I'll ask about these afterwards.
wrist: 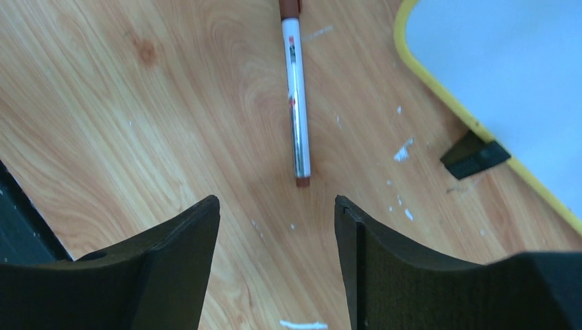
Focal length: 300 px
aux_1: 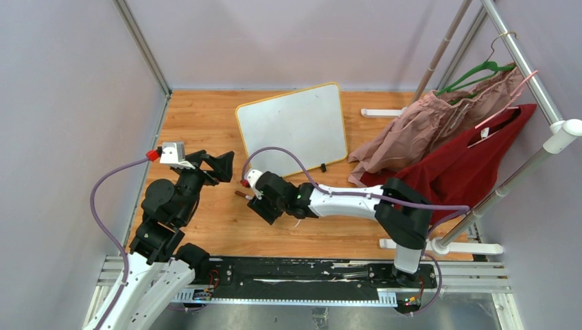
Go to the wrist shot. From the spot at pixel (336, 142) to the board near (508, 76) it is 9.4 cm.
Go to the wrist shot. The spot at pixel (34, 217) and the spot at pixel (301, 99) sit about 19.0 cm from each other.
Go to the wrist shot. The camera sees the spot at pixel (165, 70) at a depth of 18.1 cm.
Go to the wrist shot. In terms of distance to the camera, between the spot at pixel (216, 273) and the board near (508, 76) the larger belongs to the spot at pixel (216, 273).
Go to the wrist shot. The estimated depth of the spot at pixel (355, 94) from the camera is 18.7 cm.
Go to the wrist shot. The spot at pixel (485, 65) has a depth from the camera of 13.9 cm.
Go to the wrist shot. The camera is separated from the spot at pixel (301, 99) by 17.9 cm.
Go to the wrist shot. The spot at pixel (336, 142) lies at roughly 19.0 cm from the camera.
